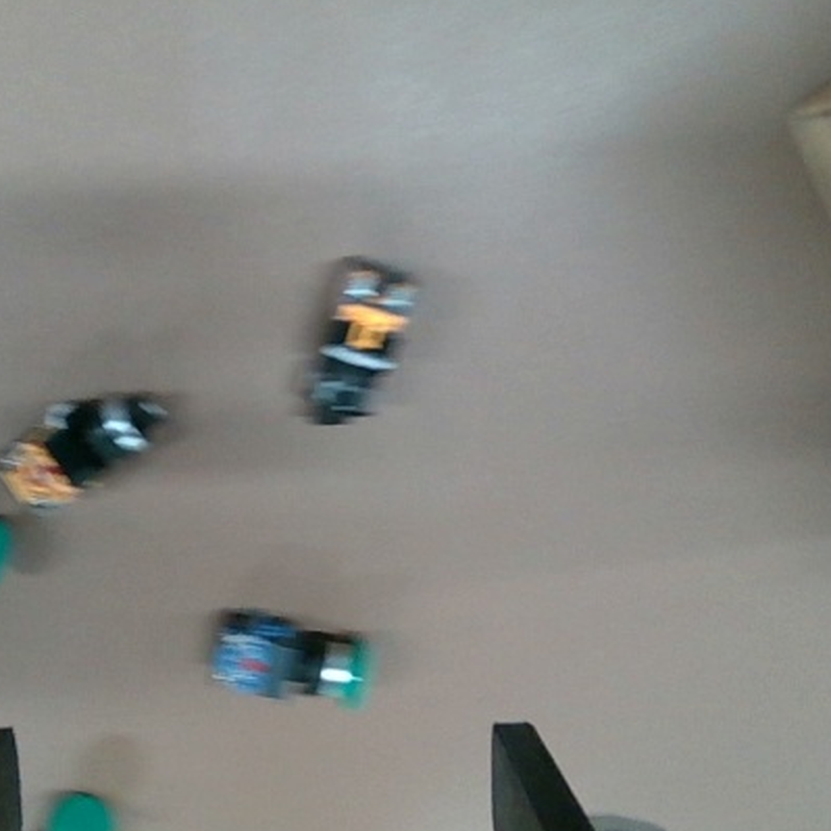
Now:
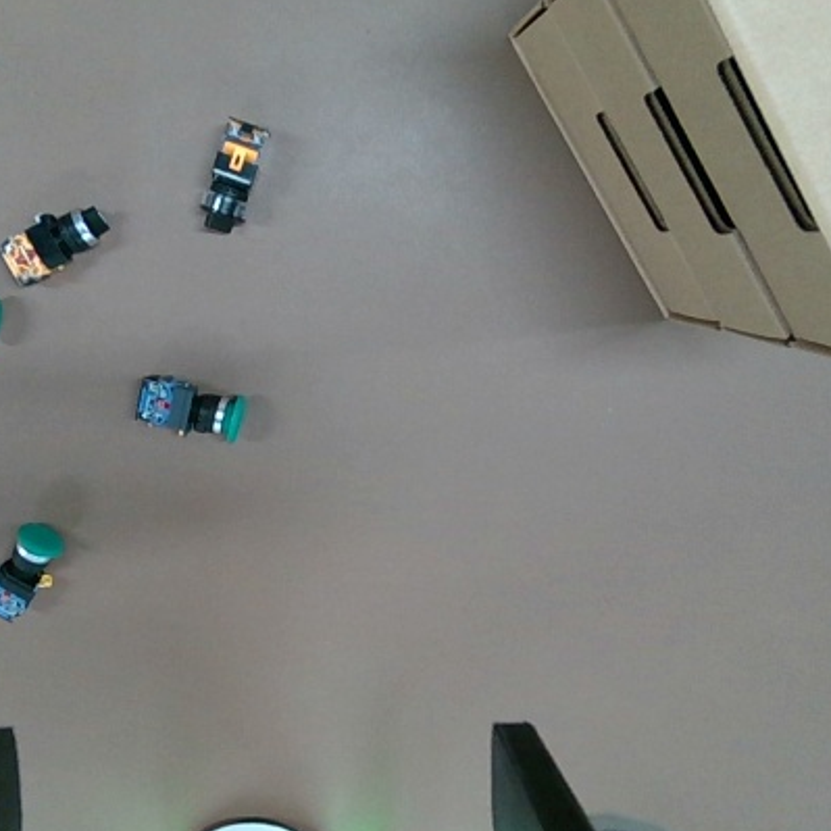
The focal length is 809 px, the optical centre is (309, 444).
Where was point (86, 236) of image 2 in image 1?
[127, 440]
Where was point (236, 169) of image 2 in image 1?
[357, 345]
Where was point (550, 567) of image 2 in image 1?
[778, 824]
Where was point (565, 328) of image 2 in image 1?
[830, 527]
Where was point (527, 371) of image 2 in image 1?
[770, 586]
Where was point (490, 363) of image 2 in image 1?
[717, 577]
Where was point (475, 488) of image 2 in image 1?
[683, 734]
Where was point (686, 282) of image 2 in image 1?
out of view
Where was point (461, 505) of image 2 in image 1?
[661, 754]
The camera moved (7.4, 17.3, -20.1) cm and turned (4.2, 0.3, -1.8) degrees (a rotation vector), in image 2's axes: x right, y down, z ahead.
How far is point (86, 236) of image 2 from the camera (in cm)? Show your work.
Match in image 1: (127, 440)
Lens distortion: small
Corrected for the turn = (127, 440) rotated by (-4.2, -0.3, 1.8) degrees = (121, 494)
Parallax in y = 494 − 236 = 258 px
Pixels from centre = 494 − 444 = 50 px
Depth = (focal length × move down − pixels from centre × move ahead) / parallax = (809 × 17.3 − 50 × (-20.1)) / 258 = (13995.7 − (-1005)) / 258 = 15000.7 / 258 = 58.1 cm
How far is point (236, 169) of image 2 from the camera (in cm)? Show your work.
Match in image 1: (357, 345)
Lens distortion: small
Corrected for the turn = (357, 345) rotated by (-4.2, -0.3, 1.8) degrees = (355, 406)
Parallax in y = 406 − 169 = 237 px
Pixels from centre = 406 − 444 = -38 px
Depth = (focal length × move down − pixels from centre × move ahead) / parallax = (809 × 17.3 − (-38) × (-20.1)) / 237 = (13995.7 − 763.8) / 237 = 13231.9 / 237 = 55.8 cm
